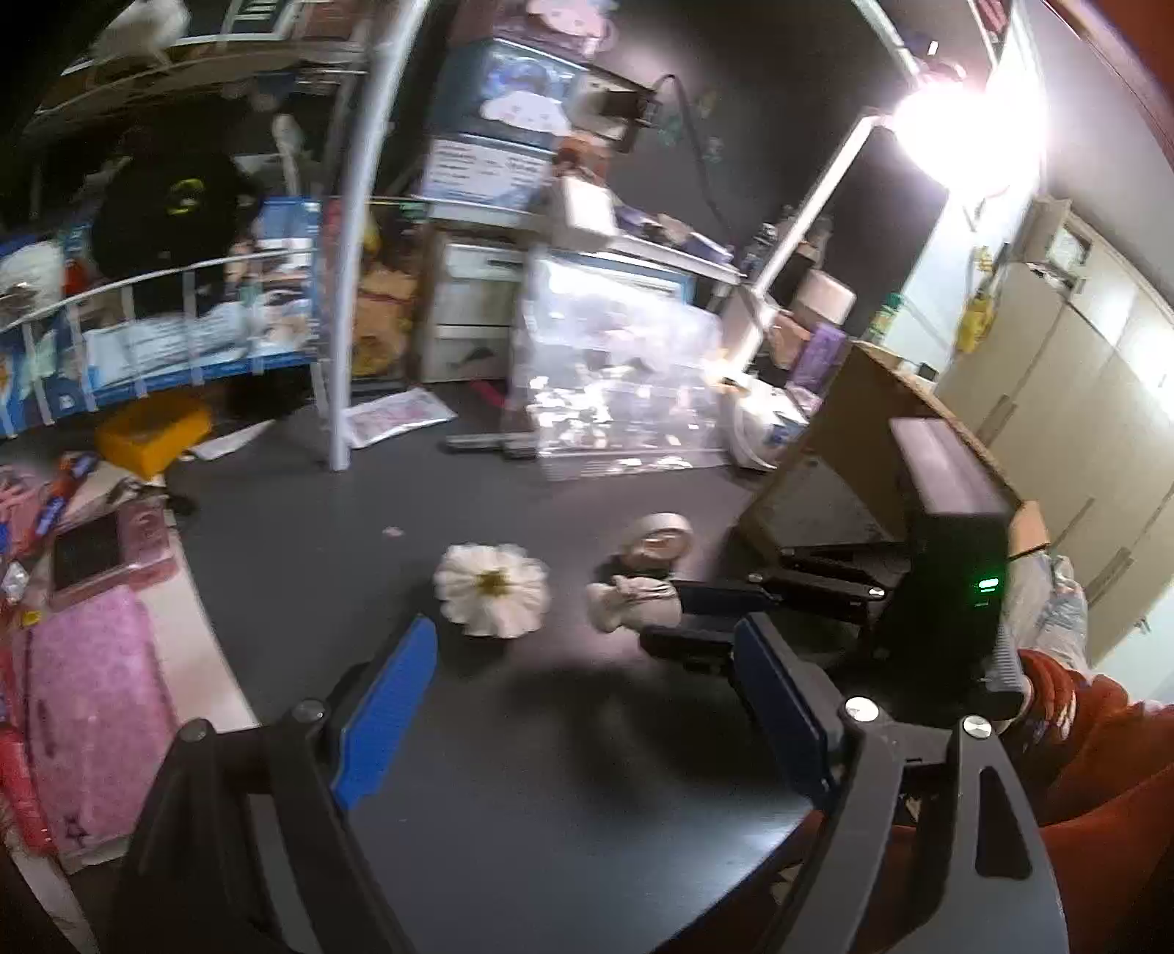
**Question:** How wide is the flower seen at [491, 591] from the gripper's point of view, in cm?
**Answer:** 5.8

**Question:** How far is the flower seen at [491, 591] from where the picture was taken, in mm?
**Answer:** 213

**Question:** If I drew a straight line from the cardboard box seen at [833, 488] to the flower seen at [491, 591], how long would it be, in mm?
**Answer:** 231

